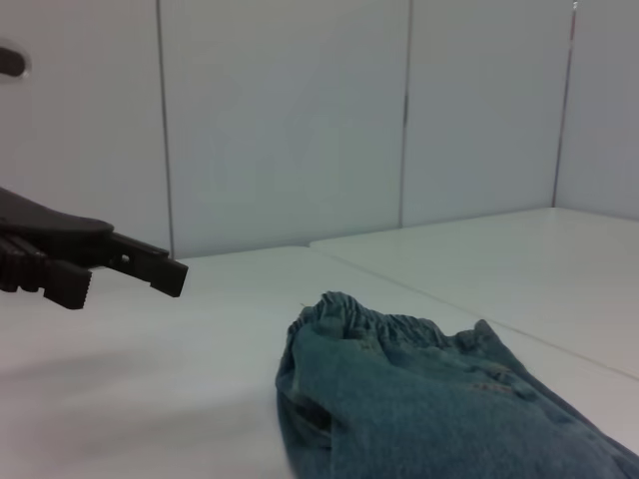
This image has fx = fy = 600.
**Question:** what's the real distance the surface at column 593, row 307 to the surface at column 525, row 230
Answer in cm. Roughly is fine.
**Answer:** Approx. 39 cm

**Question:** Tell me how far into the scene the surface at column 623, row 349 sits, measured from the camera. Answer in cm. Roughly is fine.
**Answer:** Approx. 54 cm

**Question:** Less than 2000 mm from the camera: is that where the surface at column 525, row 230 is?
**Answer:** Yes

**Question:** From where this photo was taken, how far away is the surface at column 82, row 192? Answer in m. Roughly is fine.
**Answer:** Approx. 0.76 m

